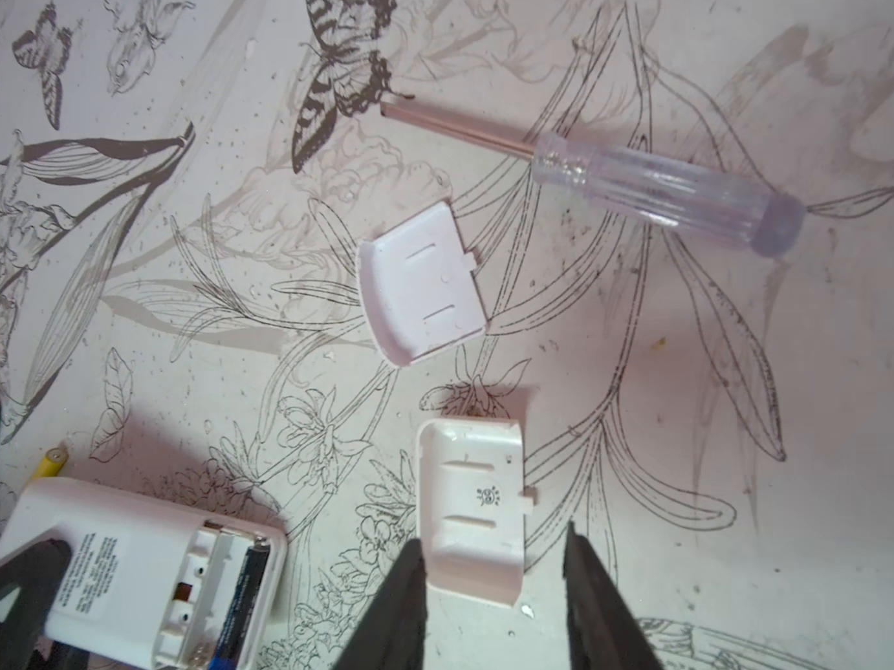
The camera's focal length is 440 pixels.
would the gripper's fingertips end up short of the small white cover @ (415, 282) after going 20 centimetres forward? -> Nope
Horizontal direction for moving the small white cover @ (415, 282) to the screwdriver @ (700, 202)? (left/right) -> Right
